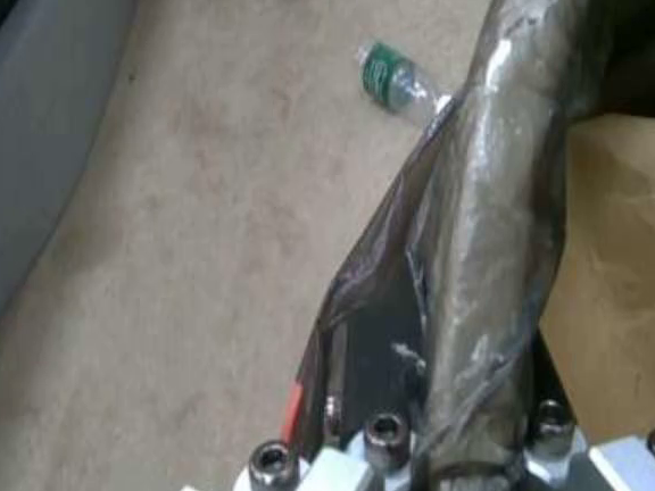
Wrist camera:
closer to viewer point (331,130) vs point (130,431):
point (130,431)
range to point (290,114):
86.5 cm
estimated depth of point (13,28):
75.9 cm
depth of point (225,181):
80.6 cm
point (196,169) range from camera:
83.6 cm
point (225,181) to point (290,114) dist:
13.4 cm
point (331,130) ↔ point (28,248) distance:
43.4 cm
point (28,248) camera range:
77.6 cm
